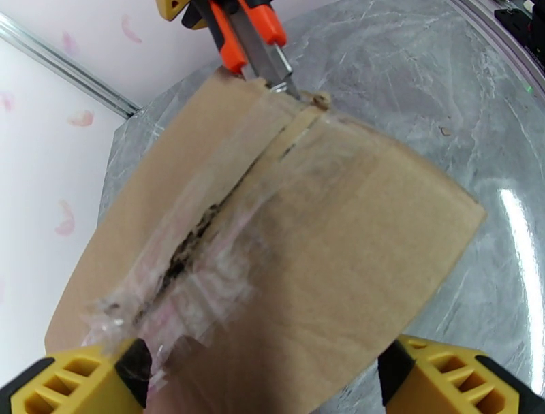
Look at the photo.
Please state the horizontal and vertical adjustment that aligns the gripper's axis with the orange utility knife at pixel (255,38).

0.7 centimeters to the left; 10.2 centimeters up

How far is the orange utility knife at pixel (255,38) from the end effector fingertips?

12.4 centimeters

